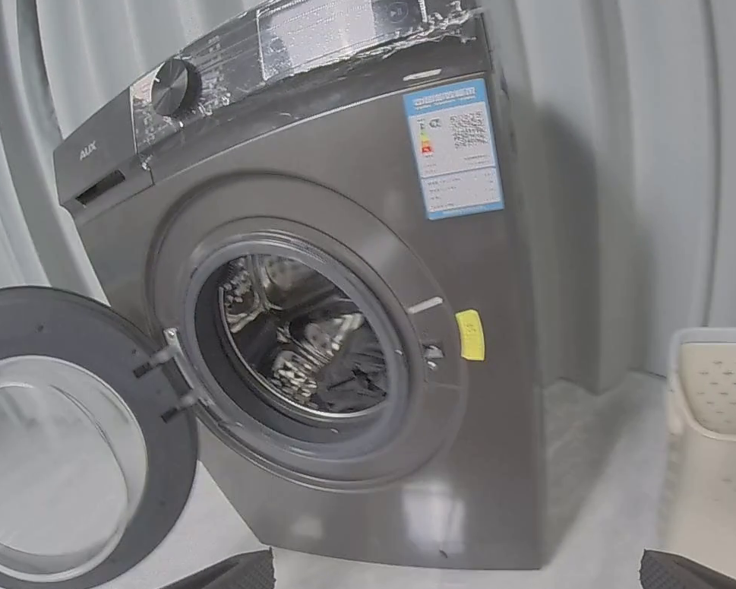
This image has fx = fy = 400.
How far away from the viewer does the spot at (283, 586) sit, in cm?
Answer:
66.2
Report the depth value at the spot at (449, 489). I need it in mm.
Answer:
489
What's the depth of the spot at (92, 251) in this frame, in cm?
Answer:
54.9
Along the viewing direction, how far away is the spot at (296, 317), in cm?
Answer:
85.2
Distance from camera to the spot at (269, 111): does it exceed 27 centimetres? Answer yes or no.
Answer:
Yes.
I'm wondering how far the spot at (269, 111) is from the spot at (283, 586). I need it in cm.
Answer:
80.6
